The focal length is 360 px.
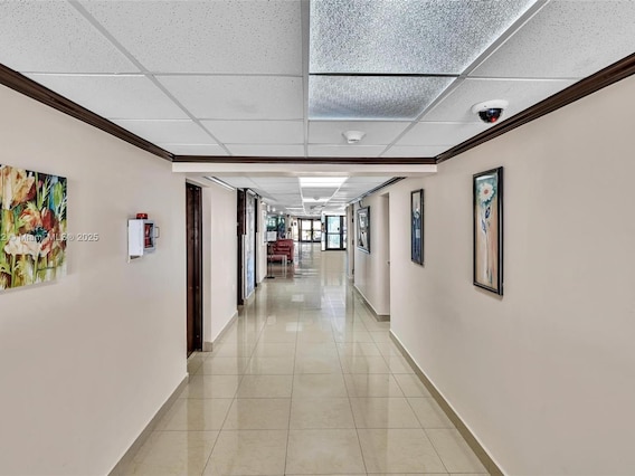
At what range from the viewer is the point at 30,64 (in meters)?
1.47

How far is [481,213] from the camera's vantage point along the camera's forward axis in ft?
8.83

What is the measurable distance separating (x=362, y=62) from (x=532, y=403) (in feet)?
6.82

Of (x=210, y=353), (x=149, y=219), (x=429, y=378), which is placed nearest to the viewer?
(x=149, y=219)

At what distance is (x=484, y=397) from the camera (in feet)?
8.77

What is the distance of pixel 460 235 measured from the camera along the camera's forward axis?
311 cm

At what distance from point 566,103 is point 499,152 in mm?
659

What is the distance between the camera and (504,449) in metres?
2.39

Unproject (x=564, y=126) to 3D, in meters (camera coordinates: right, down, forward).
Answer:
(1.26, -0.57, 1.86)

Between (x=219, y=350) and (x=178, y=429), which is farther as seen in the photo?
(x=219, y=350)

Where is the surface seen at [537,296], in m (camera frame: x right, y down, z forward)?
(1.25, 0.33, 2.07)

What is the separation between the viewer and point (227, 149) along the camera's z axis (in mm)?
3131

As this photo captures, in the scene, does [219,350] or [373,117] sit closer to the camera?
[373,117]

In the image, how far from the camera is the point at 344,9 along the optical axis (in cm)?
114

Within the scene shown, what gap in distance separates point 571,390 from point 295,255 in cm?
1754

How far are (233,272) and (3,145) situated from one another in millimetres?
5137

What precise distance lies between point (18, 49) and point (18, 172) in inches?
20.7

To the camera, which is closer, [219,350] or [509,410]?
[509,410]

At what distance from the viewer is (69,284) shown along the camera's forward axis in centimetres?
198

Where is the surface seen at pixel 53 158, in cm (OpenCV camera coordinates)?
(-137, -41, 186)

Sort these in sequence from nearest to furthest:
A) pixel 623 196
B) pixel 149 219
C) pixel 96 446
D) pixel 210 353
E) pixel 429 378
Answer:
pixel 623 196
pixel 96 446
pixel 149 219
pixel 429 378
pixel 210 353

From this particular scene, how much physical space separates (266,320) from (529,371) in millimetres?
5098

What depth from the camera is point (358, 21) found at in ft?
3.96
